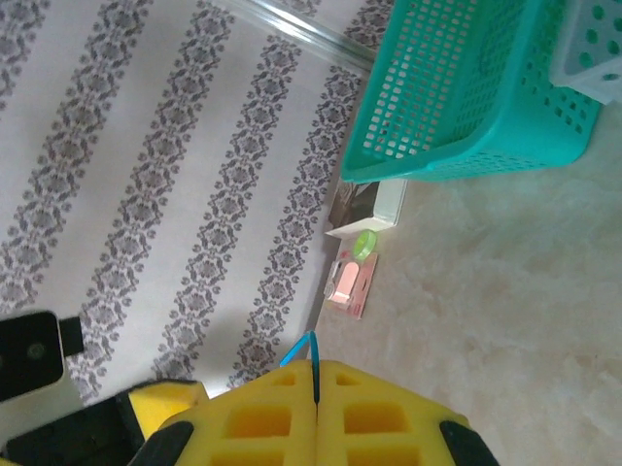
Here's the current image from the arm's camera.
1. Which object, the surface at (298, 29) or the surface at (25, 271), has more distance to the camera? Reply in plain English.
I think the surface at (298, 29).
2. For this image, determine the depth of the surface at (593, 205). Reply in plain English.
Maybe 256 mm.
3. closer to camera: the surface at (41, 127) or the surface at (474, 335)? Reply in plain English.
Pretty sure it's the surface at (474, 335).
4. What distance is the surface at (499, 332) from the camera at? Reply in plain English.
Roughly 295 mm from the viewpoint.
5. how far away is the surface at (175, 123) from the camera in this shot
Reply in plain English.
Approximately 663 mm.
